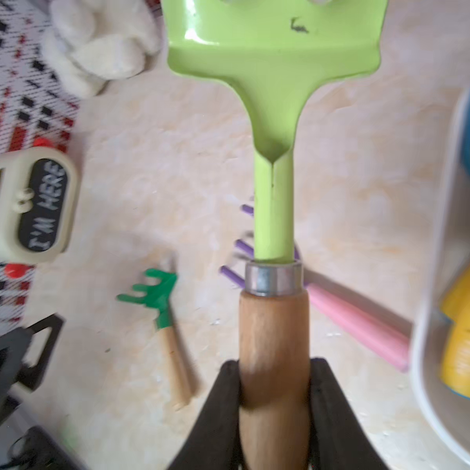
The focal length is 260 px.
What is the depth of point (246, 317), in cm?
7.3
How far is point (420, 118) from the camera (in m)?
0.253
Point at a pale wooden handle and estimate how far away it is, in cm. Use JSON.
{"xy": [276, 447], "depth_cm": 6.1}
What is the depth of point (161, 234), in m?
0.392
